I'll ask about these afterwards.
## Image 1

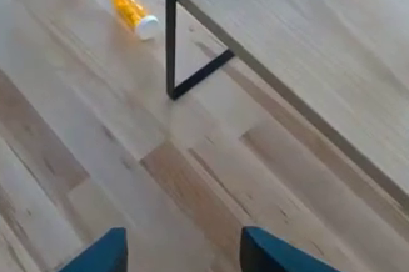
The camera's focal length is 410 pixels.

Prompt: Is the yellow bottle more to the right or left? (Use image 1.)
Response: left

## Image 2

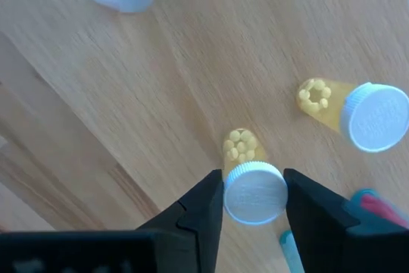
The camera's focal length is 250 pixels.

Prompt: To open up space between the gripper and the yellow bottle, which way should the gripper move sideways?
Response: left

